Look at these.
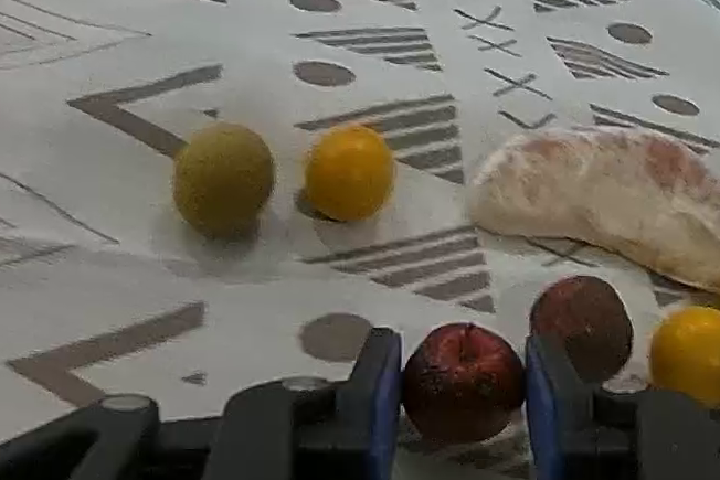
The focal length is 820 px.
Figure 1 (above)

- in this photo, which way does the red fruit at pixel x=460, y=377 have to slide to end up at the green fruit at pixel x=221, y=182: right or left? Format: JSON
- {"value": "left"}
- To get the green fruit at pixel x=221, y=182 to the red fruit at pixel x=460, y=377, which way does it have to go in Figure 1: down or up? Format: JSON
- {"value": "down"}
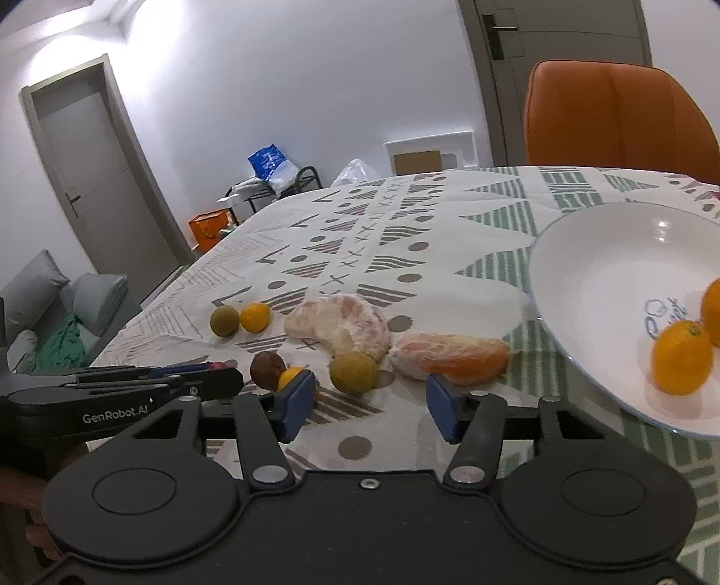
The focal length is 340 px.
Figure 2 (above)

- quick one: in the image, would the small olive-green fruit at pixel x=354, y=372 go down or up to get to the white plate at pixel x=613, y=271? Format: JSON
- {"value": "up"}
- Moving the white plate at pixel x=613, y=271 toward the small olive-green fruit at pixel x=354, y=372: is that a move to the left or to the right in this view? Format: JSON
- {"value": "left"}
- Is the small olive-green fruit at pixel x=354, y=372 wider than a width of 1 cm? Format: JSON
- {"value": true}
